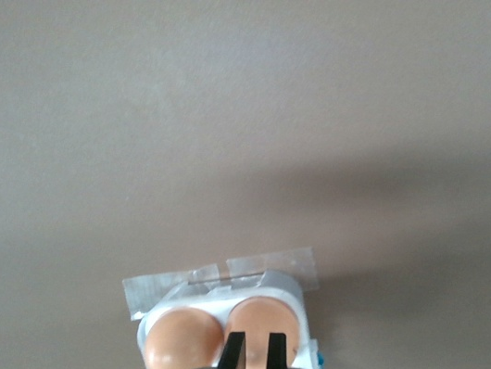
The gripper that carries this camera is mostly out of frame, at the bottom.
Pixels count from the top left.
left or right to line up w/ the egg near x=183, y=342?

left

